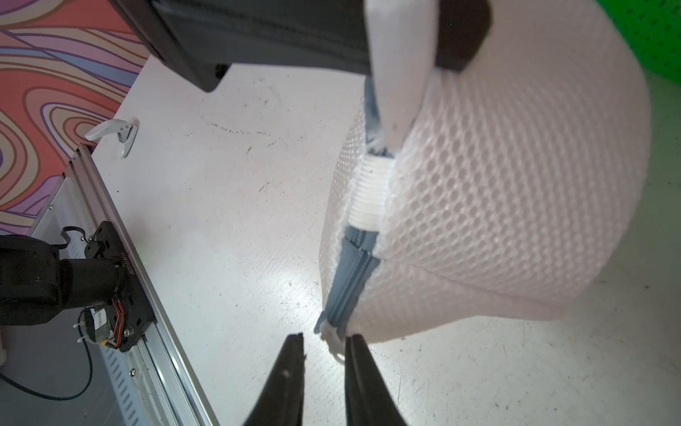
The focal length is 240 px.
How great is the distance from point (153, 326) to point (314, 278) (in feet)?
0.830

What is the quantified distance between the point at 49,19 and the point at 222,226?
0.425 m

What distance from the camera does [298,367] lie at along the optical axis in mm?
77

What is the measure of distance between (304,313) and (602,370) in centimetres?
23.1

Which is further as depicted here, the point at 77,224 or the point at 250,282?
the point at 77,224

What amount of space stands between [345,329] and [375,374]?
23mm

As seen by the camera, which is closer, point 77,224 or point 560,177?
point 560,177

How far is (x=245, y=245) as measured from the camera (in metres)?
0.291

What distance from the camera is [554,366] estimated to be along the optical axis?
172 mm

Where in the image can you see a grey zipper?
(350, 281)

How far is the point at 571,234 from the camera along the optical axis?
0.069 metres

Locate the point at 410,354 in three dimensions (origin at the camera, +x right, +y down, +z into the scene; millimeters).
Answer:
(71, 115, 207)

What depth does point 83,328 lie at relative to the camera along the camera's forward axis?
1.257ft

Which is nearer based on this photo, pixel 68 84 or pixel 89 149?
pixel 68 84

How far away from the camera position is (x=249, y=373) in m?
0.262

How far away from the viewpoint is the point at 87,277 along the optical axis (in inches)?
12.91

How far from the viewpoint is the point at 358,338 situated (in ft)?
0.286

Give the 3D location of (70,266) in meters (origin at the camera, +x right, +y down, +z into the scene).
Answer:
(-0.348, 0.067, 0.319)
